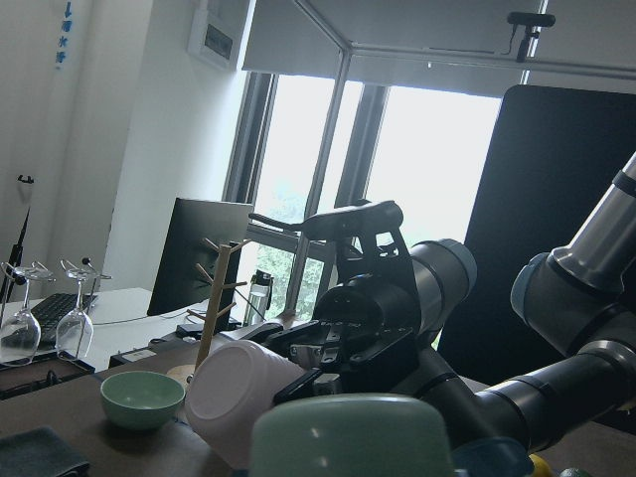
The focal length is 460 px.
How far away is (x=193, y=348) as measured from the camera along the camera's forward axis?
114.4cm

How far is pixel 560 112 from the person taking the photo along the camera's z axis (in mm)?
2217

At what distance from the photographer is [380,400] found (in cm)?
10.1

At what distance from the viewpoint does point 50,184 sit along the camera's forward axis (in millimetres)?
2553

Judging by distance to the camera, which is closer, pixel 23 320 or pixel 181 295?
pixel 23 320

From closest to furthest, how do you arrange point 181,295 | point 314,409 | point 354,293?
point 314,409 < point 354,293 < point 181,295

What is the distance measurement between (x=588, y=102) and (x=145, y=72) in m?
2.190

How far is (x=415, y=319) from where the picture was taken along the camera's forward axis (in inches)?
16.90

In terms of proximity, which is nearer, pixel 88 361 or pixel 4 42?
pixel 88 361

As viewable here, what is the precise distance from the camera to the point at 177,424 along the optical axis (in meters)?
0.789

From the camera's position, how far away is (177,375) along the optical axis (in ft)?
3.138

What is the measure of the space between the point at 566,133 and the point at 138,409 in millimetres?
2235

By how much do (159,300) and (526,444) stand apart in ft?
3.222

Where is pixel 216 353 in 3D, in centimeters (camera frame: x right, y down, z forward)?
(-7.2, 7.9, 32.6)

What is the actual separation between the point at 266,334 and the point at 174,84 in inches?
99.25

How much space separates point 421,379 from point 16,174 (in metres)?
2.835

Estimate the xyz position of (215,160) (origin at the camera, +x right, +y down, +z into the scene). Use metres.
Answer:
(-0.708, -0.554, 3.171)

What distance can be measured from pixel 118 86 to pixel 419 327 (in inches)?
95.92

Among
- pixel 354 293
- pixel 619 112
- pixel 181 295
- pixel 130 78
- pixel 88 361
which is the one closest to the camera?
pixel 354 293

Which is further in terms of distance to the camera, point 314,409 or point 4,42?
point 4,42

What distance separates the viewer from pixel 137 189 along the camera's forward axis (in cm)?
257.1

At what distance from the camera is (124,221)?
2.545 m

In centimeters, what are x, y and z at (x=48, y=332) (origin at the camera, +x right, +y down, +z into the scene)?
(-71.2, 24.0, 121.4)
